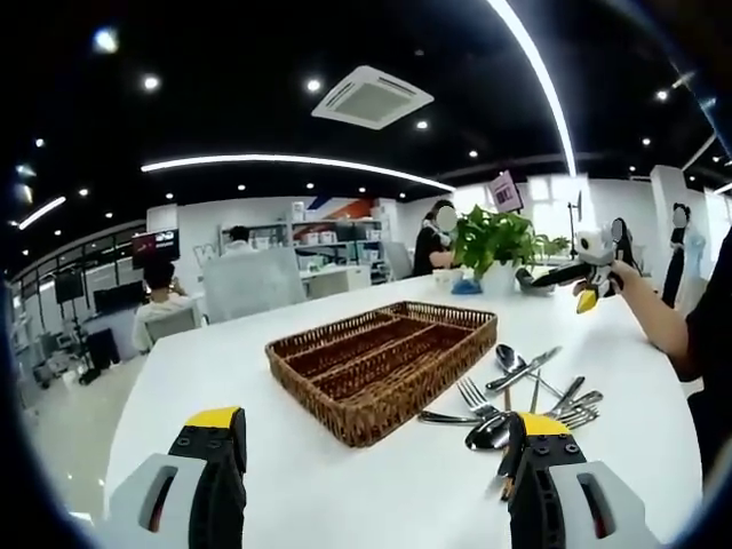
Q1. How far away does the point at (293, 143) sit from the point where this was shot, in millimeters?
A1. 2703 mm

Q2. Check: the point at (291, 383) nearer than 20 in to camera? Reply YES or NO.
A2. YES

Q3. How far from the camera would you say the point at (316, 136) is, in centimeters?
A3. 265.8 cm

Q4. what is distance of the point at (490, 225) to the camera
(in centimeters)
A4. 71.1 cm

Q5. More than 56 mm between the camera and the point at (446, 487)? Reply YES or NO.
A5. YES

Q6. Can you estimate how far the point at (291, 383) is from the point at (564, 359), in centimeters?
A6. 40.9 cm

